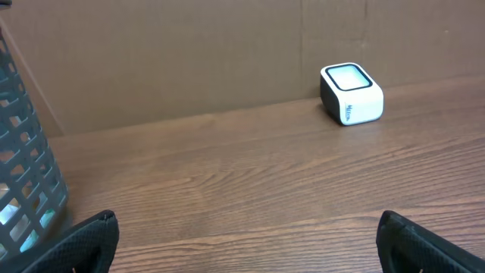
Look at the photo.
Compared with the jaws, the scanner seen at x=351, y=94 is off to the right.
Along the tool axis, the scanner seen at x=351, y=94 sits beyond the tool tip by 38.3 centimeters.
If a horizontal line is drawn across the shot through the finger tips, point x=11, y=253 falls below it.
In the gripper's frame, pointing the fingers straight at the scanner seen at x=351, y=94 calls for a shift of 20.3 centimeters right and 5.9 centimeters down.
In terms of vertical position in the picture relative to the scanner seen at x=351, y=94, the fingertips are further down.
